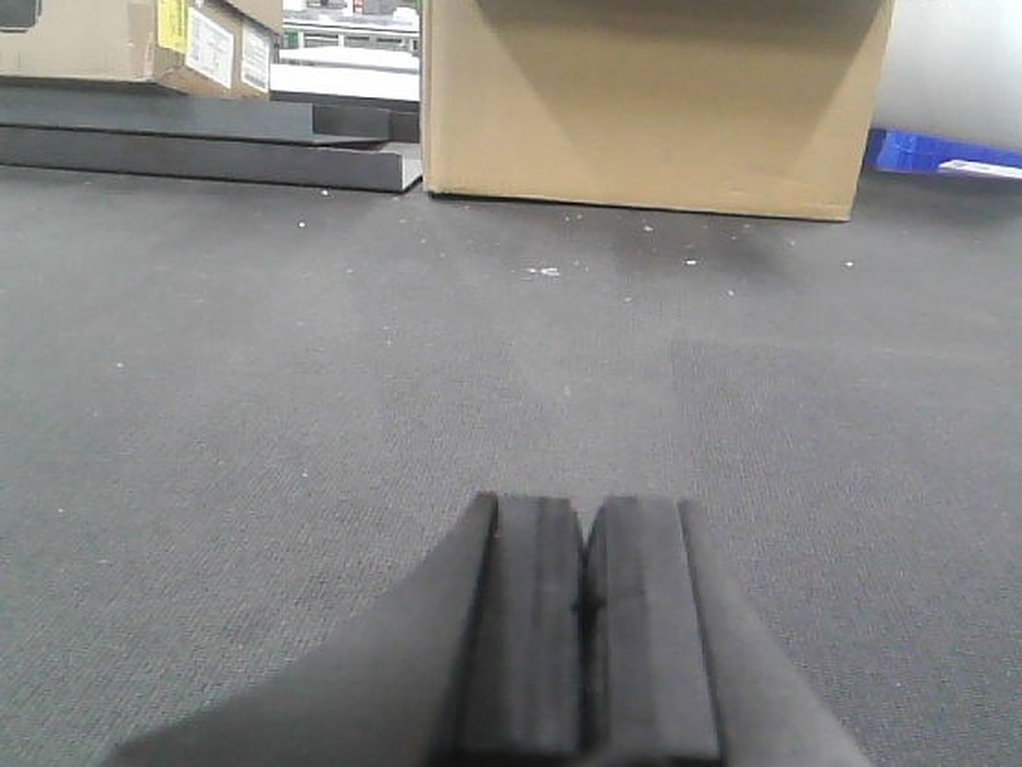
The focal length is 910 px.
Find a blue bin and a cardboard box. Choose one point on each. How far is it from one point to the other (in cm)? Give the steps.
Blue bin: at (892, 151), depth: about 129.9 cm
Cardboard box: at (704, 87), depth: about 88.2 cm
Gap across the image: about 33.0 cm
Depth gap = 129.9 - 88.2 = 41.7 cm
Straight-line distance = sqrt(gap across the image^2 + depth gap^2) = sqrt(33.0^2 + 41.7^2) = 53.2 cm
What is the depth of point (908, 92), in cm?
109.8
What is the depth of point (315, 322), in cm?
57.7
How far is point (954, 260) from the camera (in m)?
0.83
